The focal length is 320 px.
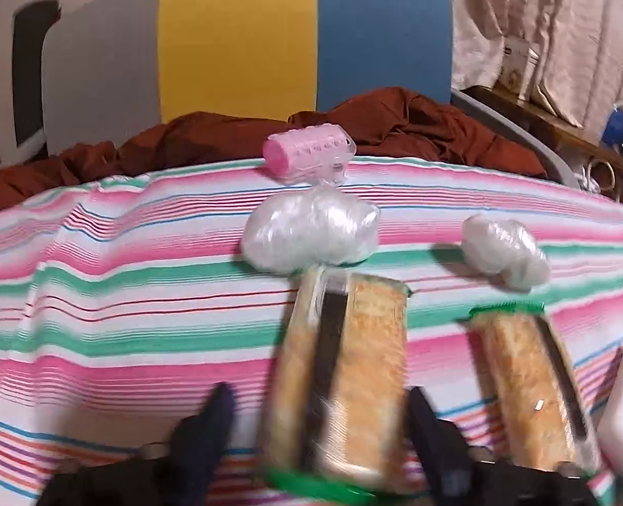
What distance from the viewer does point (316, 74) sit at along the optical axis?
2.241 feet

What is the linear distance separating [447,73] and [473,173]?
0.640 m

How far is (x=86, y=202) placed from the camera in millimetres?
219

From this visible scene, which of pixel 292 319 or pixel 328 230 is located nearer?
pixel 292 319

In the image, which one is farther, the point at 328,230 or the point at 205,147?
the point at 205,147

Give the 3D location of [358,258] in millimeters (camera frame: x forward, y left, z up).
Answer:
(167, -25, -3)

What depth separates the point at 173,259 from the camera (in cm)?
17.5

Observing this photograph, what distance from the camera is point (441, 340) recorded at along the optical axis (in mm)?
143

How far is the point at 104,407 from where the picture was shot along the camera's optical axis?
10.3cm

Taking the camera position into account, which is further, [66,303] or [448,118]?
[448,118]

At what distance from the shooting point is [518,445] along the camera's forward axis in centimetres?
9.0

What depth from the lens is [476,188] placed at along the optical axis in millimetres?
271

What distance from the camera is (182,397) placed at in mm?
113

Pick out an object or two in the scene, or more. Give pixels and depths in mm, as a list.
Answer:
- jar [307,151]: 232 mm

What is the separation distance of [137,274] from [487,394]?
19.7cm

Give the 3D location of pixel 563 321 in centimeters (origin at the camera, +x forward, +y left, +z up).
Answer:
(15.8, -16.7, -3.7)

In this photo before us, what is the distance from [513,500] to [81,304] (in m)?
0.207

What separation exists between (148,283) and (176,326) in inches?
1.47
